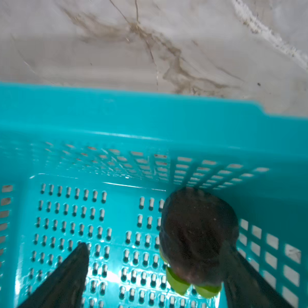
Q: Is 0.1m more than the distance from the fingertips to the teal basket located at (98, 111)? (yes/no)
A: yes
